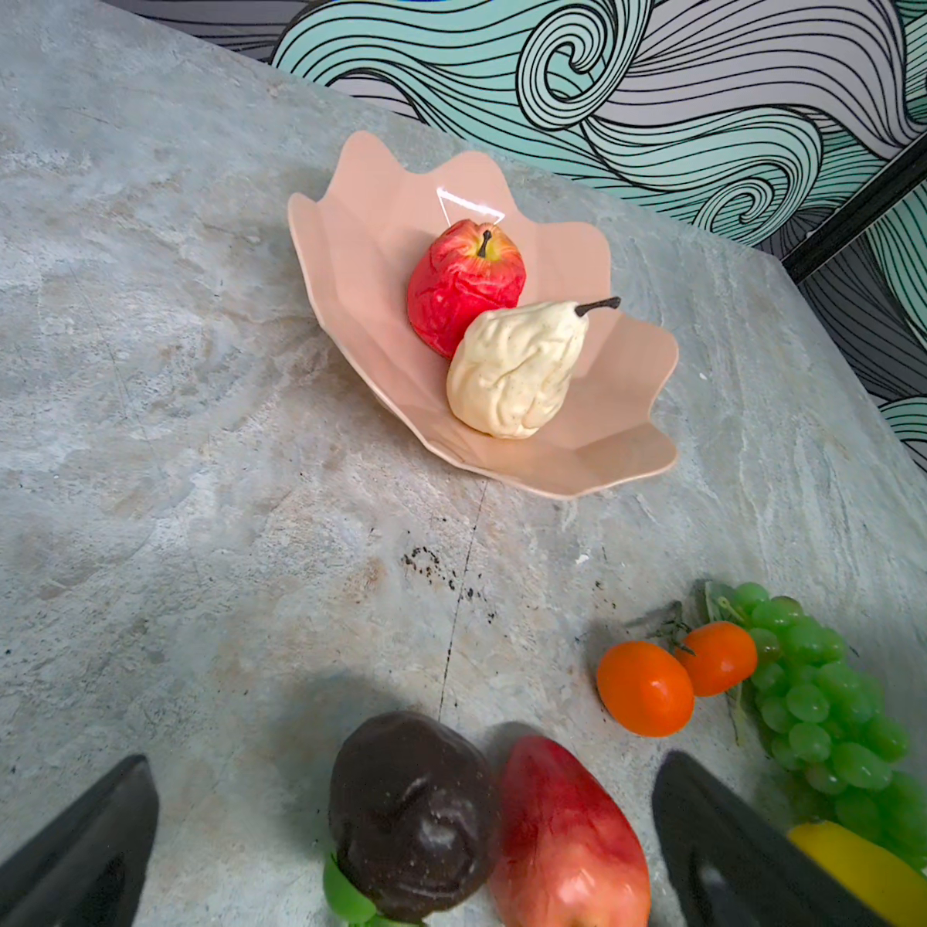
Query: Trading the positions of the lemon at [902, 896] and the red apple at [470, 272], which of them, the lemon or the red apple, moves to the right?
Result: the red apple
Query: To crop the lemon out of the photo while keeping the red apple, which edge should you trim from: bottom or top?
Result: bottom
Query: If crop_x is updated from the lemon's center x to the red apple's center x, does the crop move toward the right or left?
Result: left
